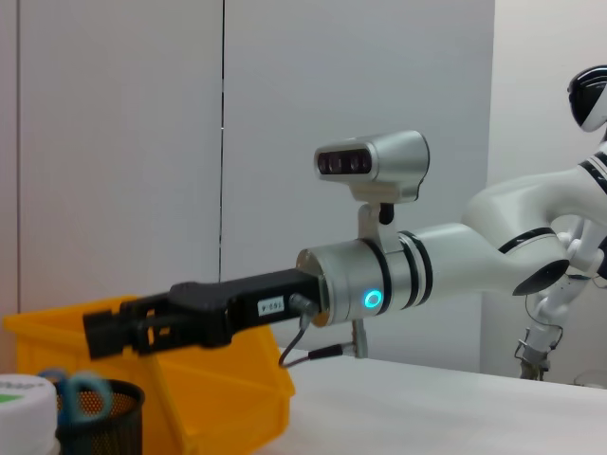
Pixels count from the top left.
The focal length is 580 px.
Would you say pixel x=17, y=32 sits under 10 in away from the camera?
No
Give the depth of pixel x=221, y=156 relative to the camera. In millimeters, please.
908 mm
